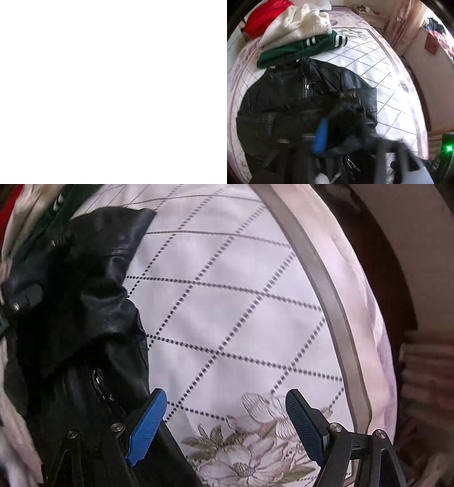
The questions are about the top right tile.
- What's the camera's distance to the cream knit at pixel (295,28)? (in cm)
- About 19.7 centimetres.
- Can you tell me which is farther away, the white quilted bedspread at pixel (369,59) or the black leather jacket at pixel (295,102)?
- My answer is the white quilted bedspread.
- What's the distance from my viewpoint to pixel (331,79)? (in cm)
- The depth is 22.3 centimetres.
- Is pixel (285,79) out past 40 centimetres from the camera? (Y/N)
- N
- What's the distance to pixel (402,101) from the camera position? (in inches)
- Estimated at 9.3 inches.
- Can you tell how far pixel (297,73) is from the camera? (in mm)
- Close to 228 millimetres.
